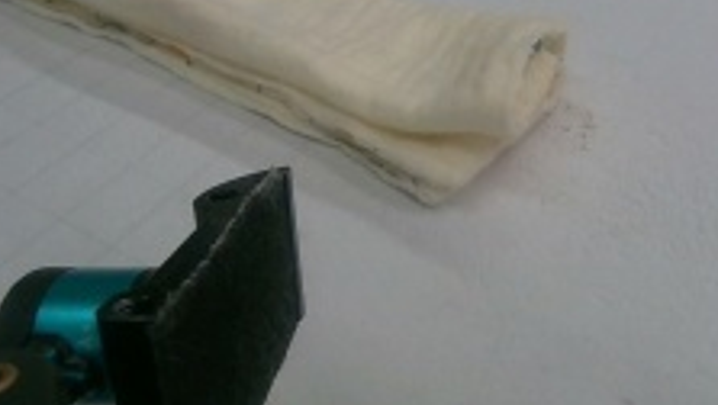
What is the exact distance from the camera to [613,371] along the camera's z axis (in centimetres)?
16.0

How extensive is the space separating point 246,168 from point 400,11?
78 mm

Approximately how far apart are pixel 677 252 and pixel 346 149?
0.335 ft

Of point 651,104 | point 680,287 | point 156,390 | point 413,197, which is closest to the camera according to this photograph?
point 156,390

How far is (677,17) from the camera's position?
26.0 centimetres

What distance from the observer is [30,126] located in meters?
0.238

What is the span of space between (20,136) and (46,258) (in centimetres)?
5.4

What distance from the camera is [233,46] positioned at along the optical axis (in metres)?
0.222

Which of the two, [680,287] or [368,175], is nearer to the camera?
[680,287]

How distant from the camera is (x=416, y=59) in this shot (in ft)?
0.727

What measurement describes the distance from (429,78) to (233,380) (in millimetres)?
143

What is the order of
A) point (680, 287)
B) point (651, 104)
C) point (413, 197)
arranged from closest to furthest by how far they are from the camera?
point (680, 287) → point (413, 197) → point (651, 104)

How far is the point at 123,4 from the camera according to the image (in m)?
0.243

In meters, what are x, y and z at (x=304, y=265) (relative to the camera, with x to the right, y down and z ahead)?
(-0.014, 0.016, 0.191)

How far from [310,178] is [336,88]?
0.028 m

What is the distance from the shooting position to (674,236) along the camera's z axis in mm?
186

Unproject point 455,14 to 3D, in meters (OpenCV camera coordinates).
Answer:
(0.033, -0.065, 0.237)

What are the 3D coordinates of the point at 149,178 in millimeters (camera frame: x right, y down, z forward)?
(-60, -7, 218)

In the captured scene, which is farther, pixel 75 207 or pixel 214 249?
pixel 75 207

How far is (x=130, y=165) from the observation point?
222 millimetres

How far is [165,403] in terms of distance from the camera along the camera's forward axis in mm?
71

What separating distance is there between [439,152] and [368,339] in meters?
0.056
